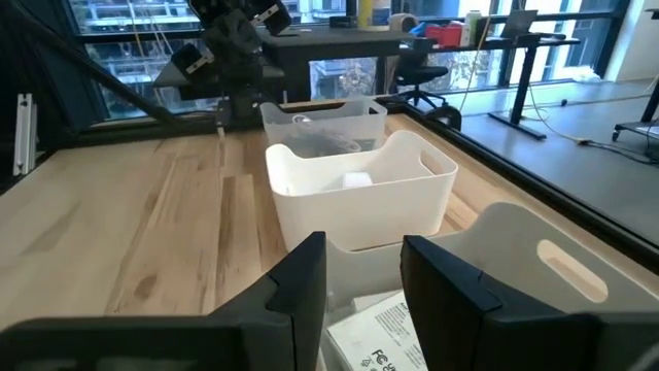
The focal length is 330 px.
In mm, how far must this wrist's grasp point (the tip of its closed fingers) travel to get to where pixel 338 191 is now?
197

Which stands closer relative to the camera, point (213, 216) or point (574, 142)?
point (213, 216)

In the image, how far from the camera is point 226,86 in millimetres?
677

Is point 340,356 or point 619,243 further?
point 619,243

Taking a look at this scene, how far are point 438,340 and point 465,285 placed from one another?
17 mm

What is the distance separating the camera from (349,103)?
2.073 feet

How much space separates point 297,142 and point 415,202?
0.793 ft

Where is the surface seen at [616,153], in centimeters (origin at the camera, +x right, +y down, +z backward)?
(226.4, -26.6, -266.2)

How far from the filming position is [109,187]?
19.60 inches

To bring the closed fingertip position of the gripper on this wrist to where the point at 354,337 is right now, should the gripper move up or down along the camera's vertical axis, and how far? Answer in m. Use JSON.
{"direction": "down", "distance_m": 0.084}

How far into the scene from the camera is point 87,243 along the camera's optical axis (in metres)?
0.373

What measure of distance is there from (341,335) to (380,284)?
70mm

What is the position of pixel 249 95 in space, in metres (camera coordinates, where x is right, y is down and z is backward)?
(-0.179, -0.189, -0.693)

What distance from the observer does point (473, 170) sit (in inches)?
20.38

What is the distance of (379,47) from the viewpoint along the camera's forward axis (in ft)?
3.440

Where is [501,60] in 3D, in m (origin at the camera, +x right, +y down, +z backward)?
(1.807, -1.366, -3.599)

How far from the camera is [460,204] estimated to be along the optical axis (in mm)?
431

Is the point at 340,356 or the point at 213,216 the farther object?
the point at 213,216

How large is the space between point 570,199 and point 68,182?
711 millimetres

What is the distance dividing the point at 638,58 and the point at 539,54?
1.213 m

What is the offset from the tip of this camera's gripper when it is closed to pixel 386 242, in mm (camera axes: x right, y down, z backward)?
(44, 42, -249)

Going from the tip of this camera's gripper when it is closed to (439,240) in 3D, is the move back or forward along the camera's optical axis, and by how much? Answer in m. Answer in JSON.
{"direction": "forward", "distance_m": 0.176}

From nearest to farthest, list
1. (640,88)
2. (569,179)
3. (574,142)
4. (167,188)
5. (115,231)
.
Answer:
(115,231) → (167,188) → (569,179) → (574,142) → (640,88)

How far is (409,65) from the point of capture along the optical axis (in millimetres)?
3216

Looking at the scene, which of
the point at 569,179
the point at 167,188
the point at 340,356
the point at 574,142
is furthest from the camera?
the point at 574,142

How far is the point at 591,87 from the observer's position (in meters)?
4.052

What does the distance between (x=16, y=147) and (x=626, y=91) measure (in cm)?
525.1
